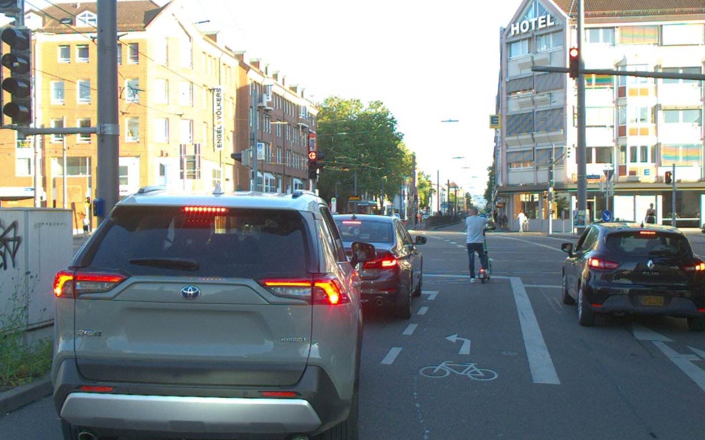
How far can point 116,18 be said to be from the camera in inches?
376

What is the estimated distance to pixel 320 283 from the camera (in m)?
4.27

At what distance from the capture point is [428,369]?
26.5 feet

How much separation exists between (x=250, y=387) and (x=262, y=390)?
14cm

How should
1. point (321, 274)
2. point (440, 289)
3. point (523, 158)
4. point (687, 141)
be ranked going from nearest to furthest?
point (321, 274) → point (440, 289) → point (687, 141) → point (523, 158)

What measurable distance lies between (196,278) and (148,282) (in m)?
0.26

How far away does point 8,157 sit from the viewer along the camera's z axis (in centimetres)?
6934

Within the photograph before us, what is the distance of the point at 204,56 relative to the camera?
74.1 meters

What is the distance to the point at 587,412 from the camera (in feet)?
21.3

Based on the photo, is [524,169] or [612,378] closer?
[612,378]

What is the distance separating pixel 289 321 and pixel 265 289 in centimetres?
21

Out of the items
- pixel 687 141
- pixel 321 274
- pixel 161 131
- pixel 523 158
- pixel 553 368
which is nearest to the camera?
pixel 321 274

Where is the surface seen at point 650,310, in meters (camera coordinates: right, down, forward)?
(4.02, 1.16, 10.82)

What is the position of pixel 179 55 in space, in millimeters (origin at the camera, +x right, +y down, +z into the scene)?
(-15468, -14035, 71049)

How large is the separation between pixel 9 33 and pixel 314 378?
6.84 metres

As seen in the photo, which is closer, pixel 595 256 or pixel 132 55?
pixel 595 256

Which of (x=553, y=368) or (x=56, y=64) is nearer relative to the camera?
(x=553, y=368)

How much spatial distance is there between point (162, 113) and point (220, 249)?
68334mm

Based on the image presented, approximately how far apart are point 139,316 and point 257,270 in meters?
0.67

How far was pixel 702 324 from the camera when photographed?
435 inches

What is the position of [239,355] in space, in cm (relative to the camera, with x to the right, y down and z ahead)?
(-60, 69, 421)

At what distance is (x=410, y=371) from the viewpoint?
7966 millimetres

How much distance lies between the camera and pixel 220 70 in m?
77.4
